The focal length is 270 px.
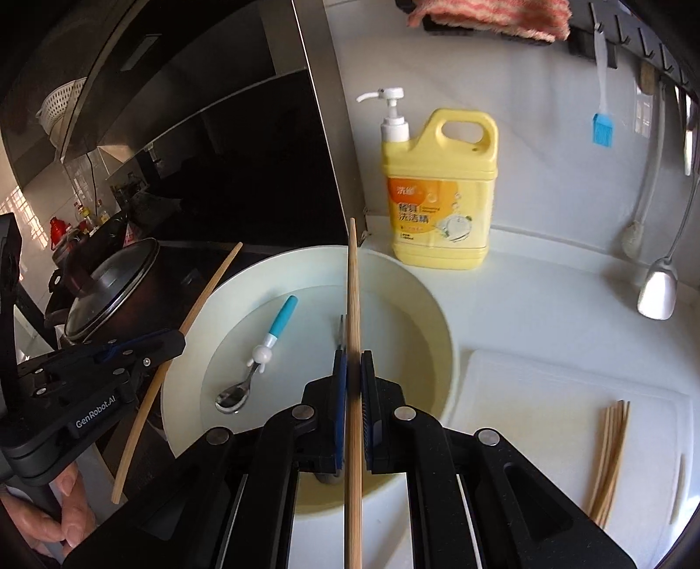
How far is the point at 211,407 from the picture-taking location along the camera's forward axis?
0.821 feet

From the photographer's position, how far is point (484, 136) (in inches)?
9.23

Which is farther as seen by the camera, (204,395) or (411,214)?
(411,214)

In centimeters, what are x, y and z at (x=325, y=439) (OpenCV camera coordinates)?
(-0.8, 4.0, 6.9)

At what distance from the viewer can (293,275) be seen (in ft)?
1.120

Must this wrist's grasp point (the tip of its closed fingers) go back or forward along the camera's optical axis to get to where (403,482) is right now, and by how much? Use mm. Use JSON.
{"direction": "forward", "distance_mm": 63}

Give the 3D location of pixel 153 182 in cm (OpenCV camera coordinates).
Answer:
(-50.5, -29.5, 50.0)

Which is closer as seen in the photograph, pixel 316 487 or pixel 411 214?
pixel 316 487

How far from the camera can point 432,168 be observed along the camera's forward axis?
26.2 cm

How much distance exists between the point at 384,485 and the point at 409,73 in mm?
426

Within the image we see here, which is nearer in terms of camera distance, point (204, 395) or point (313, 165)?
point (204, 395)

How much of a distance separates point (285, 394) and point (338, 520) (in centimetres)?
13.6

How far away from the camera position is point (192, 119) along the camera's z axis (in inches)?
12.55

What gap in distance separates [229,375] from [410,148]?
0.328 meters

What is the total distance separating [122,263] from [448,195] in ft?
1.363

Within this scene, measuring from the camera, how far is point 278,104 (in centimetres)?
26.8

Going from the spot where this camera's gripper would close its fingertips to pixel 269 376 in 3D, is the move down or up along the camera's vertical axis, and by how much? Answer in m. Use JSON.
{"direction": "down", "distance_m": 0.046}

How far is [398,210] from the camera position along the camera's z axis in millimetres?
321

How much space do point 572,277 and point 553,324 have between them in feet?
0.381

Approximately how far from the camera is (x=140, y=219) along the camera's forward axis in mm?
722

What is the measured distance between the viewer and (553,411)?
192 mm

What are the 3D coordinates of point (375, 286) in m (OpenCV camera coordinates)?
(0.028, -0.014, 0.317)

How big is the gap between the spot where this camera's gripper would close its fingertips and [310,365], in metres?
0.154

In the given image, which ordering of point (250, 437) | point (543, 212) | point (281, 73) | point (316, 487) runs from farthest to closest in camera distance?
point (543, 212)
point (281, 73)
point (316, 487)
point (250, 437)

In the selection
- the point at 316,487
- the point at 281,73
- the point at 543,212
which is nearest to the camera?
the point at 316,487

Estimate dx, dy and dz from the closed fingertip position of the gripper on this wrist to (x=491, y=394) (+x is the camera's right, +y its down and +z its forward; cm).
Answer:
(13.5, 5.6, 9.6)

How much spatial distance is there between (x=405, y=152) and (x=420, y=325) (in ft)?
0.629
